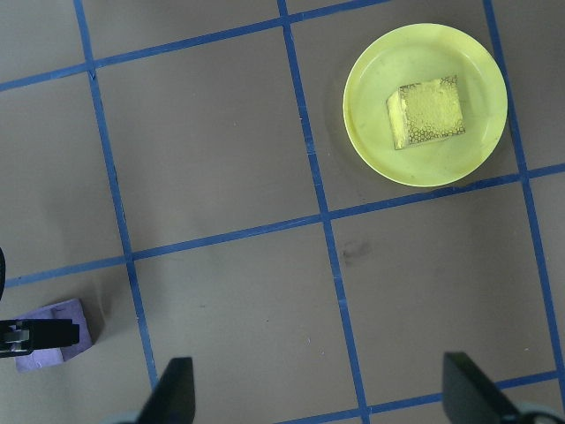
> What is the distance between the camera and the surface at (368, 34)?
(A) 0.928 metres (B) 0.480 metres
(B) 0.480 metres
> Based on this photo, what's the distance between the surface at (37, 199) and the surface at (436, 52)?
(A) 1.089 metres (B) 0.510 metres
(B) 0.510 metres
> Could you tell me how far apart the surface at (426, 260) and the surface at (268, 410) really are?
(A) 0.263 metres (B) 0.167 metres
(A) 0.263 metres
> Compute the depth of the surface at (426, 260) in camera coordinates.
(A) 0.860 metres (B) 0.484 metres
(B) 0.484 metres
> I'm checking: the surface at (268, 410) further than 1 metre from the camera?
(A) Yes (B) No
(B) No
